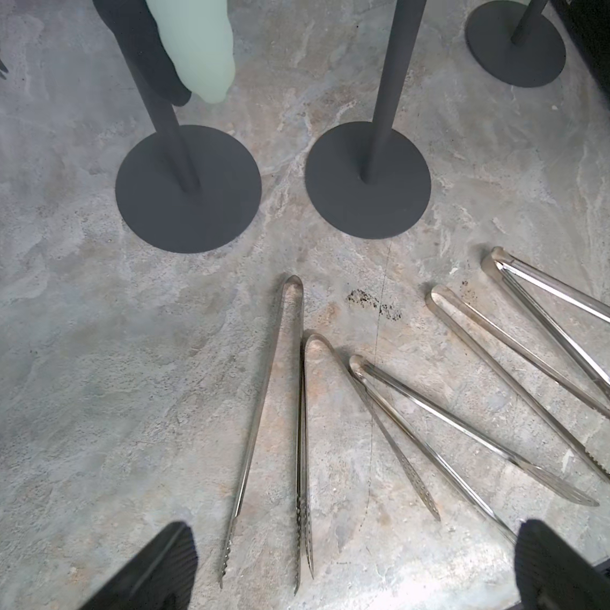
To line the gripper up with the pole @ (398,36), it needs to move 32 millimetres to the right.
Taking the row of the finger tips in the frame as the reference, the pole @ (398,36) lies above it.
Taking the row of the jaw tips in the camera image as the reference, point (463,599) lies below it.
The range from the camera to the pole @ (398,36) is 256 millimetres.
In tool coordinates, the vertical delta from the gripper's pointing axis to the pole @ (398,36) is 145 millimetres up.
